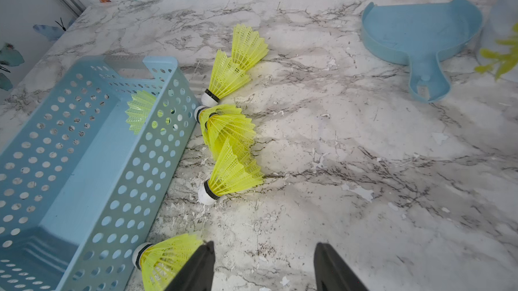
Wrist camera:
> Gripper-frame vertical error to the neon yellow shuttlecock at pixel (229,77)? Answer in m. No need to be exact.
0.05 m up.
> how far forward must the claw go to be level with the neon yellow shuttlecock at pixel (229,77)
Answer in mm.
234 mm.
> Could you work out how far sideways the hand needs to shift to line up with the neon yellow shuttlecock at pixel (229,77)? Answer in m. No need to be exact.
0.05 m left.
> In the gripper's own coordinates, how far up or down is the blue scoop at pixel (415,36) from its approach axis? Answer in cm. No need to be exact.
10 cm up.
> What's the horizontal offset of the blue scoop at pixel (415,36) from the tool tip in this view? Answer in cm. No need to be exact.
22 cm right.
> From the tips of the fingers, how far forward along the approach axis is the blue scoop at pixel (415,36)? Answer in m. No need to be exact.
0.26 m.
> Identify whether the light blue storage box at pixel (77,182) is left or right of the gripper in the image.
Left.
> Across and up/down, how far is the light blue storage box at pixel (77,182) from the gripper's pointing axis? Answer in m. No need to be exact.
0.29 m left and 0.10 m down.
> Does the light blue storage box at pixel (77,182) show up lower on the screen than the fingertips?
No.
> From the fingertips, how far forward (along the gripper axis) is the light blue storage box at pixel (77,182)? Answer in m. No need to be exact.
0.18 m.
